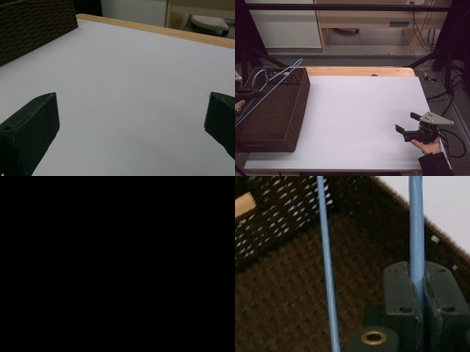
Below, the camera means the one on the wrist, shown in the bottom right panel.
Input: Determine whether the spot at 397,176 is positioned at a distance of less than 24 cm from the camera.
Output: No.
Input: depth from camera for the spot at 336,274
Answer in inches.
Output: 14.5 in.
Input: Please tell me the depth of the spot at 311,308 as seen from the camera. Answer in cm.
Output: 35.3 cm.
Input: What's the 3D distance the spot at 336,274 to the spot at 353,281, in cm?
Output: 2.3 cm.
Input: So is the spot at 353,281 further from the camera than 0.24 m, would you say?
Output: Yes.
